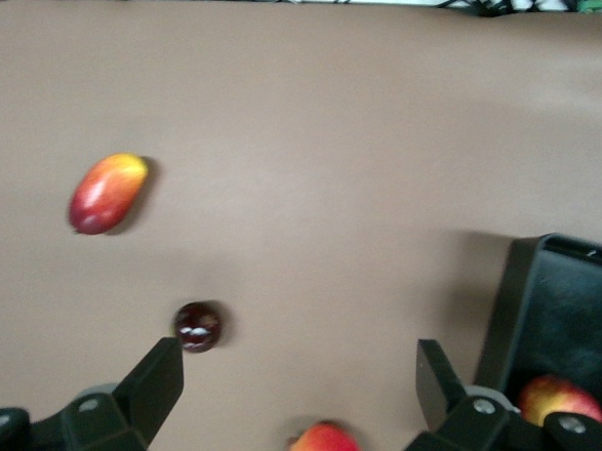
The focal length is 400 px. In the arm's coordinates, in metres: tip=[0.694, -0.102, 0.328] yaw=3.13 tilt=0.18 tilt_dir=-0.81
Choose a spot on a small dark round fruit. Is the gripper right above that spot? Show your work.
Small dark round fruit: at (198, 325)
Spot straight below the gripper: (351, 271)
Error right in the picture ~ -0.177 m
Error up in the picture ~ -0.059 m
Picture right, in the arm's axes = (cos(yaw), sin(yaw)) = (cos(3.13), sin(3.13)) = (-1.000, 0.012)
Picture up, in the arm's axes = (-sin(yaw), cos(yaw)) = (-0.012, -1.000)
Move = error right * picture right + error up * picture up = -0.177 * (-1.000, 0.012) + (-0.059) * (-0.012, -1.000) = (0.178, 0.057) m
New position = tip + move = (0.694, -0.102) + (0.178, 0.057) = (0.872, -0.045) m
Distance to move = sqrt(0.178**2 + 0.057**2) = 0.187 m
Lined up (within 0.02 m)? 0.187 >= 0.02, so no
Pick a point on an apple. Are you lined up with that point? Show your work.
Apple: at (559, 399)
Spot straight below the gripper: (351, 271)
Error right in the picture ~ 0.211 m
Error up in the picture ~ -0.123 m
Picture right, in the arm's axes = (cos(yaw), sin(yaw)) = (cos(3.13), sin(3.13)) = (-1.000, 0.012)
Picture up, in the arm's axes = (-sin(yaw), cos(yaw)) = (-0.012, -1.000)
Move = error right * picture right + error up * picture up = 0.211 * (-1.000, 0.012) + (-0.123) * (-0.012, -1.000) = (-0.210, 0.126) m
New position = tip + move = (0.694, -0.102) + (-0.210, 0.126) = (0.484, 0.024) m
Distance to move = sqrt((-0.210)**2 + 0.126**2) = 0.245 m
Lined up (within 0.02 m)? 0.245 >= 0.02, so no
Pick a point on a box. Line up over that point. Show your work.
Box: at (578, 306)
Spot straight below the gripper: (351, 271)
Error right in the picture ~ 0.261 m
Error up in the picture ~ -0.042 m
Picture right, in the arm's axes = (cos(yaw), sin(yaw)) = (cos(3.13), sin(3.13)) = (-1.000, 0.012)
Picture up, in the arm's axes = (-sin(yaw), cos(yaw)) = (-0.012, -1.000)
Move = error right * picture right + error up * picture up = 0.261 * (-1.000, 0.012) + (-0.042) * (-0.012, -1.000) = (-0.260, 0.045) m
New position = tip + move = (0.694, -0.102) + (-0.260, 0.045) = (0.434, -0.057) m
Distance to move = sqrt((-0.260)**2 + 0.045**2) = 0.264 m
Lined up before moving (within 0.02 m)? 0.264 >= 0.02, so no
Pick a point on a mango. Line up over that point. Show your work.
Mango: at (105, 193)
Spot straight below the gripper: (351, 271)
Error right in the picture ~ -0.294 m
Error up in the picture ~ 0.099 m
Picture right, in the arm's axes = (cos(yaw), sin(yaw)) = (cos(3.13), sin(3.13)) = (-1.000, 0.012)
Picture up, in the arm's axes = (-sin(yaw), cos(yaw)) = (-0.012, -1.000)
Move = error right * picture right + error up * picture up = -0.294 * (-1.000, 0.012) + 0.099 * (-0.012, -1.000) = (0.293, -0.103) m
New position = tip + move = (0.694, -0.102) + (0.293, -0.103) = (0.987, -0.205) m
Distance to move = sqrt(0.293**2 + (-0.103)**2) = 0.311 m
Lined up before moving (within 0.02 m)? 0.311 >= 0.02, so no
